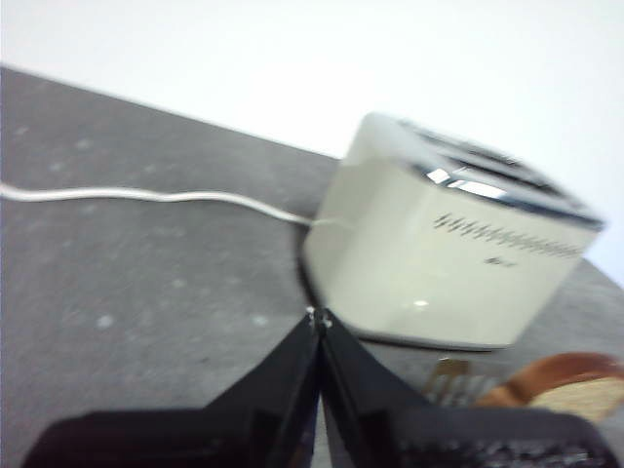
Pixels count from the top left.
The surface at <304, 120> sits 83 centimeters from the camera.
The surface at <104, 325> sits 33 centimeters from the camera.
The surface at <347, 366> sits 9 centimeters from the camera.
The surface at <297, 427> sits 9 centimeters from the camera.
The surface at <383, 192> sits 35 centimeters from the camera.
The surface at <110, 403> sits 28 centimeters from the camera.
